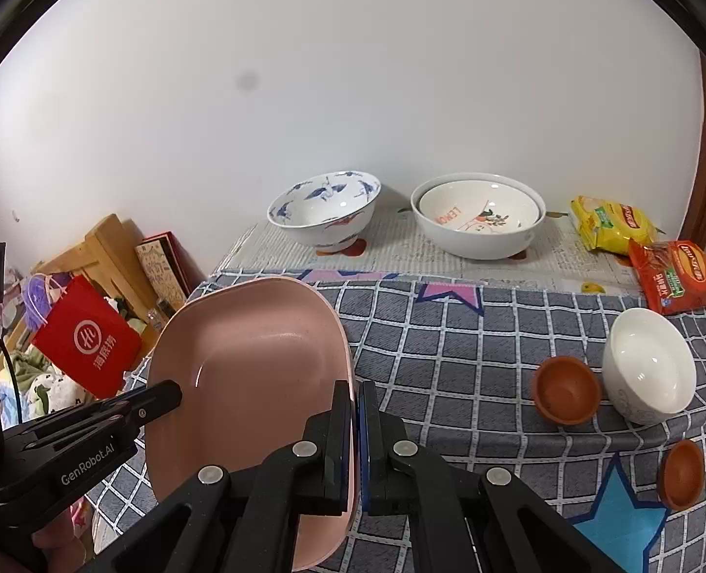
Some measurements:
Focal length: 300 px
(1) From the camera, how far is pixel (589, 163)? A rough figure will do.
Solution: It's roughly 37 cm from the lens.
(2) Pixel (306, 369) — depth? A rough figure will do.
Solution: Roughly 16 cm.
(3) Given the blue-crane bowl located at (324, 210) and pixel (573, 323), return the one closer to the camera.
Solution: That would be pixel (573, 323).
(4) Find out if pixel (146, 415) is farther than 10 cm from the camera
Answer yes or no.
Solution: yes
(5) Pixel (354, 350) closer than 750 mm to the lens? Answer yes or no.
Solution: yes
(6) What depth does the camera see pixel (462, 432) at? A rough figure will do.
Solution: Around 22 cm.
